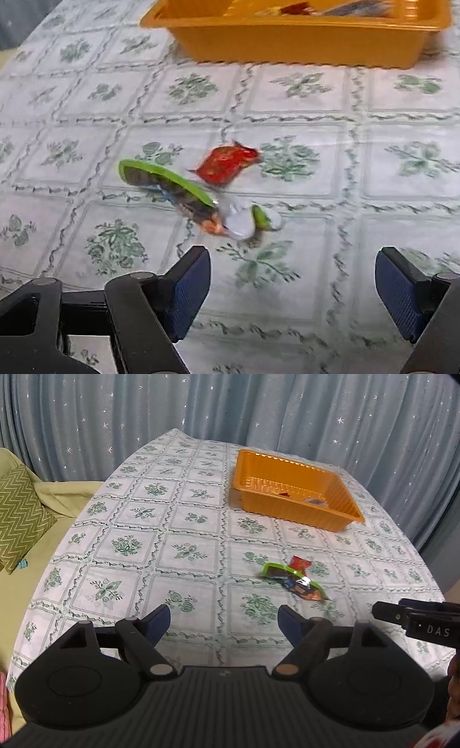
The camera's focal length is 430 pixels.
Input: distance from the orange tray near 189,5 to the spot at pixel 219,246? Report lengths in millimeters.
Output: That's roughly 274 millimetres.
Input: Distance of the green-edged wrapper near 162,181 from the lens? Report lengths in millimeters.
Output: Around 286 millimetres.
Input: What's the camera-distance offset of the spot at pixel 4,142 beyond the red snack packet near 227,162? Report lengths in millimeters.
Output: Looks like 123 millimetres.
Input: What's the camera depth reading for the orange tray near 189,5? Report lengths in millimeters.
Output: Roughly 429 millimetres.
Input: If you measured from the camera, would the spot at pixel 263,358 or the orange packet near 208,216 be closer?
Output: The closer one is the spot at pixel 263,358.
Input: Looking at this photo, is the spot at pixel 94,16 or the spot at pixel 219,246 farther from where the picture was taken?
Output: That's the spot at pixel 94,16.
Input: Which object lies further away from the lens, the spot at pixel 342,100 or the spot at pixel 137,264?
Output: Farther: the spot at pixel 342,100
